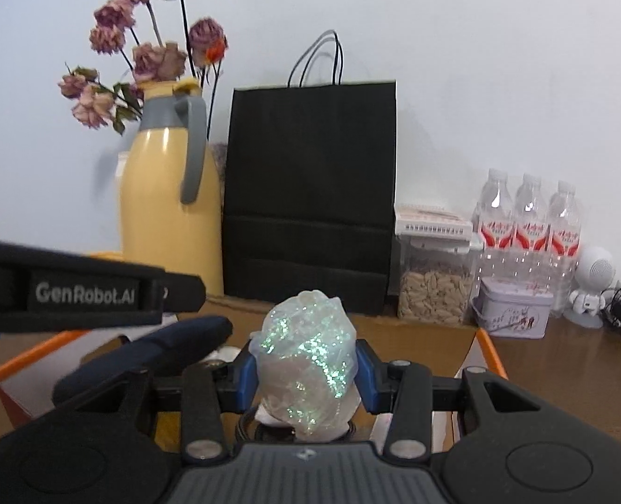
Between the surface at 527,384 and the surface at 85,153, the distance is 997 millimeters.
Between the surface at 85,153 and the surface at 369,213, the one closer to the camera is the surface at 369,213.
The 3D distance between the surface at 116,85 and the surface at 481,277 comes to 682 millimeters.
Comparing the surface at 114,191 with the surface at 317,172, the nearer to the camera is the surface at 317,172.
Depth-wise, the surface at 116,85 exceeds the surface at 527,384 by 189 millimeters.
The surface at 481,277 has a depth from the camera of 474 millimeters.
